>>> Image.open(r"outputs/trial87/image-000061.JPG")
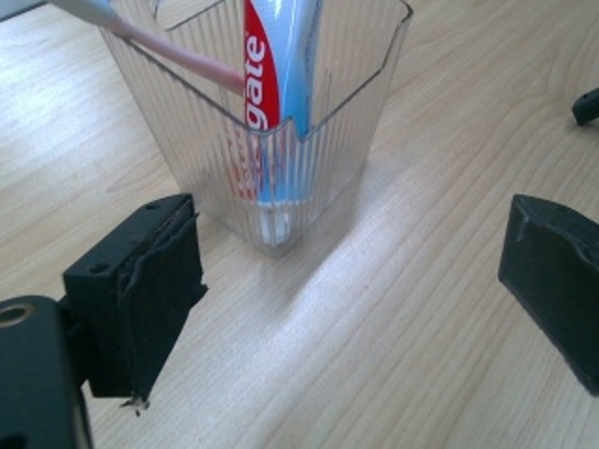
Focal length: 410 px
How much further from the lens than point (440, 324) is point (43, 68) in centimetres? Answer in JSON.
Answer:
{"value_cm": 10.5}
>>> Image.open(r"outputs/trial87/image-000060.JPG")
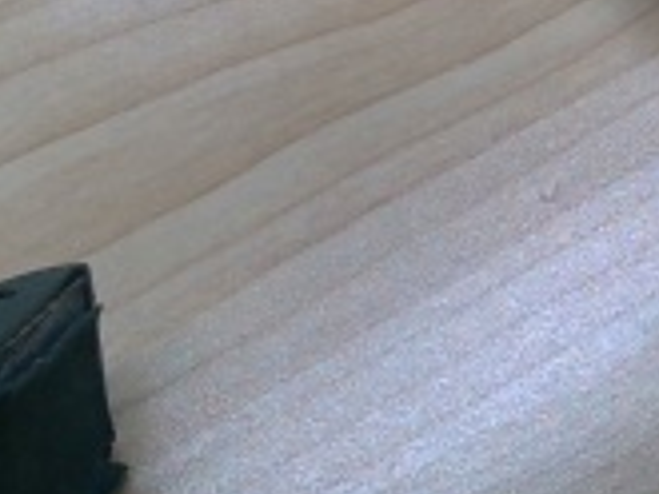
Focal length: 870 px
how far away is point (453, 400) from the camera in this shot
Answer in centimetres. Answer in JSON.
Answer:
{"value_cm": 10.4}
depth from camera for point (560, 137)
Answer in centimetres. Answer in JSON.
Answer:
{"value_cm": 12.3}
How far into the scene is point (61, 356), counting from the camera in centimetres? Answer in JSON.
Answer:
{"value_cm": 8.3}
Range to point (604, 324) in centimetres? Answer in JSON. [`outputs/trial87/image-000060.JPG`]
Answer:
{"value_cm": 10.8}
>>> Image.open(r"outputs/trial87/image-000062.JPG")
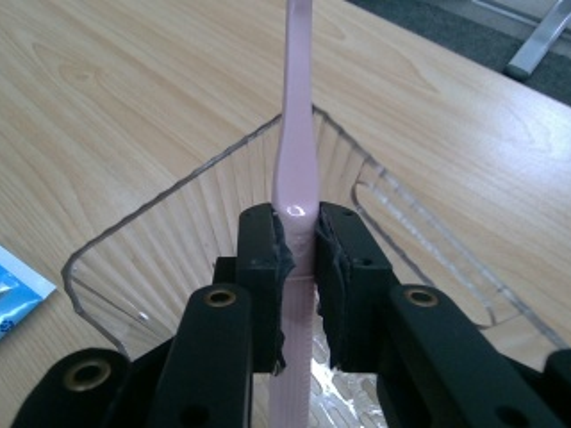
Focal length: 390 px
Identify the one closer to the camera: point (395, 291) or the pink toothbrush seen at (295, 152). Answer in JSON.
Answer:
{"value": "point (395, 291)"}
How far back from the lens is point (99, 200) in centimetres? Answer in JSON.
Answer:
{"value_cm": 23.3}
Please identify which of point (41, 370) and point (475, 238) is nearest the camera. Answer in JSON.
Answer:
{"value": "point (41, 370)"}
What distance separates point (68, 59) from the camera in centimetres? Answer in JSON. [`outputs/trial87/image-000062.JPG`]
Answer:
{"value_cm": 29.0}
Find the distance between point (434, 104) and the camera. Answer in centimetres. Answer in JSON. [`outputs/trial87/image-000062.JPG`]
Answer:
{"value_cm": 27.9}
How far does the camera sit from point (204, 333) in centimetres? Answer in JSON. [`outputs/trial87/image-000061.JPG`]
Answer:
{"value_cm": 21.2}
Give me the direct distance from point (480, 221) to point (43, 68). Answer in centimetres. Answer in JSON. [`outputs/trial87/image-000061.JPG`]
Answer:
{"value_cm": 33.6}
